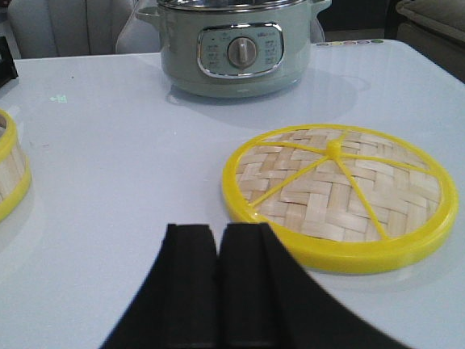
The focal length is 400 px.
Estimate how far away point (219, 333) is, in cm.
7.7
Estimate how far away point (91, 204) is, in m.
0.41
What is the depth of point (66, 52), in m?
1.53
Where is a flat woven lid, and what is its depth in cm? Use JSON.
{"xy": [337, 195], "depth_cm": 34.7}
